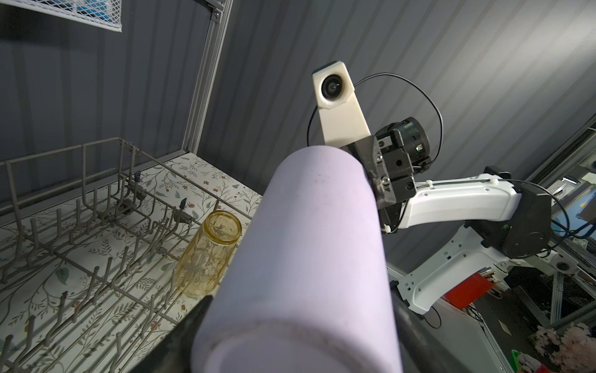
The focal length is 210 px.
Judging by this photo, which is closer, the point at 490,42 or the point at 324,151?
the point at 324,151

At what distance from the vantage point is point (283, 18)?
58.4 centimetres

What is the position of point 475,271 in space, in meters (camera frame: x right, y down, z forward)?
(0.319, 0.143, 0.374)

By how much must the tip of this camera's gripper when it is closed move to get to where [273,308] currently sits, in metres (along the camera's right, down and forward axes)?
(-0.006, -0.021, -0.042)

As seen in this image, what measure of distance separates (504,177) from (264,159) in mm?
626

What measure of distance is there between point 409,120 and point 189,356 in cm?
29.1

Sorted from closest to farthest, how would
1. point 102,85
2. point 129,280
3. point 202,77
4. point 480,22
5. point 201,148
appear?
point 129,280, point 102,85, point 480,22, point 202,77, point 201,148

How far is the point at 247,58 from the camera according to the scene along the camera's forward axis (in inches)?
25.38

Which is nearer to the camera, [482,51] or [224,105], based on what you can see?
[482,51]

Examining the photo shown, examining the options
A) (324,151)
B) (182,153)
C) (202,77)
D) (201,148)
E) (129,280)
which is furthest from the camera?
(201,148)

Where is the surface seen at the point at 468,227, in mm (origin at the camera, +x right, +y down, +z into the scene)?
(315, 72, 386)

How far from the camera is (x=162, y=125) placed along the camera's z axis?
24.73 inches

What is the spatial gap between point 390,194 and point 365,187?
87 mm

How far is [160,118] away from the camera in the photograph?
0.609 m

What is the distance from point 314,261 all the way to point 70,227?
1.794 ft

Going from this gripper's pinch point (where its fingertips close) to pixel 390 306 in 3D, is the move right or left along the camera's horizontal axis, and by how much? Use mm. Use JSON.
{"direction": "right", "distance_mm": 30}

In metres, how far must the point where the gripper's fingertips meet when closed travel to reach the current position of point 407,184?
0.160

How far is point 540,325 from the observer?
2152 mm

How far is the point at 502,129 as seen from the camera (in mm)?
567

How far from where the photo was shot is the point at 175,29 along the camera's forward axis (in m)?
0.515

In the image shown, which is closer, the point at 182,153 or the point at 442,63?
the point at 442,63

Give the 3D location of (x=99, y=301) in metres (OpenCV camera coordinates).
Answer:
(-0.317, 0.173, 0.332)

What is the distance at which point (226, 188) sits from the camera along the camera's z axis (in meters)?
0.699

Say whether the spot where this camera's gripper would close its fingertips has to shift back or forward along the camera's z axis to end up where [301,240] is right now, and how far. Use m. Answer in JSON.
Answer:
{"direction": "back", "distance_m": 0.025}

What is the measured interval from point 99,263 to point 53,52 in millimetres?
335

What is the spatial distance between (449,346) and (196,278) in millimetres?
724

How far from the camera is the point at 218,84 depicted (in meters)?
0.694
